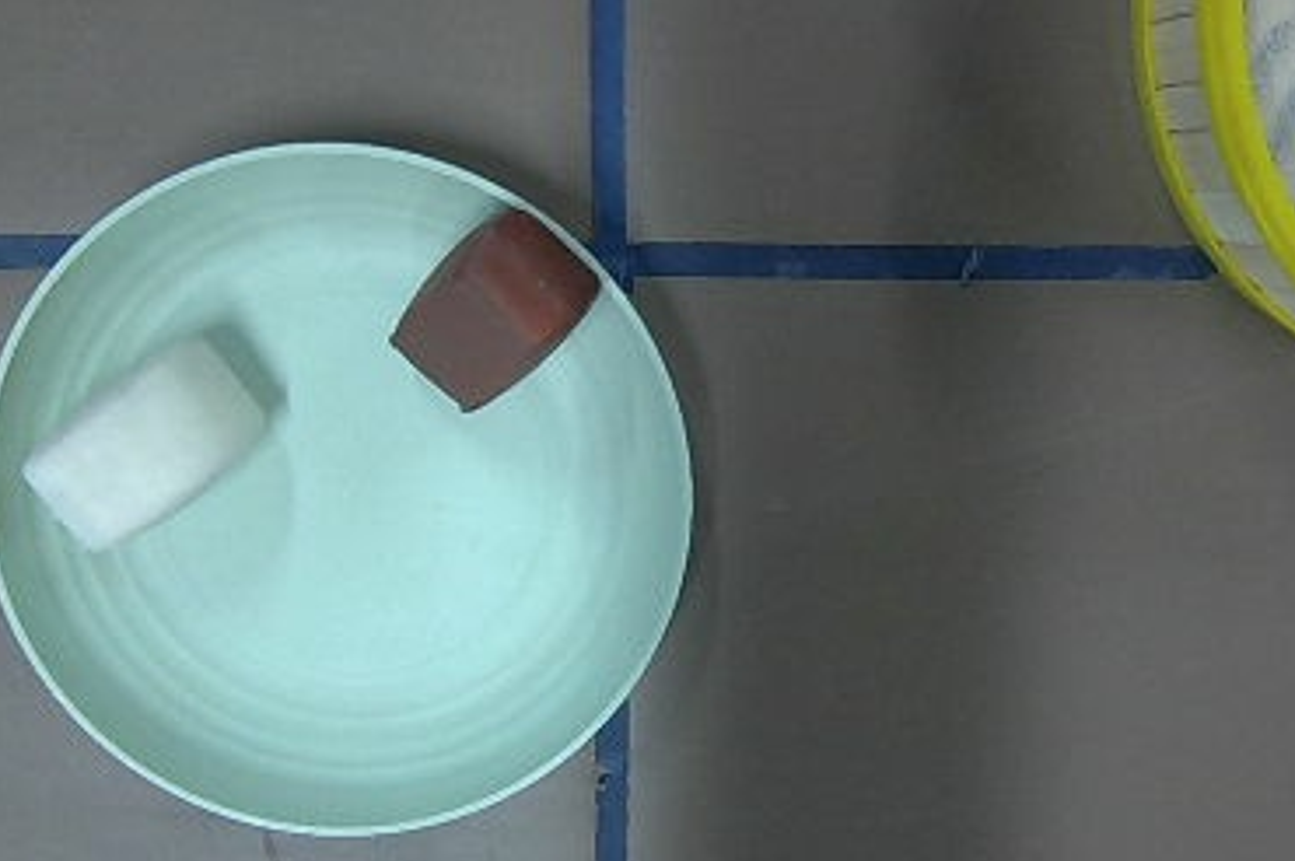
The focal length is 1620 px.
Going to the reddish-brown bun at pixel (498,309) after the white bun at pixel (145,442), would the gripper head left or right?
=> Right.
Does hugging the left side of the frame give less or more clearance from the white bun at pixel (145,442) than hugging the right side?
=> Less.
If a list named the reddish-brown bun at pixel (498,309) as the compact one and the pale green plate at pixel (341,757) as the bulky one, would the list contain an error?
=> No.
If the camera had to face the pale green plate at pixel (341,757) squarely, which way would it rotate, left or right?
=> Left.
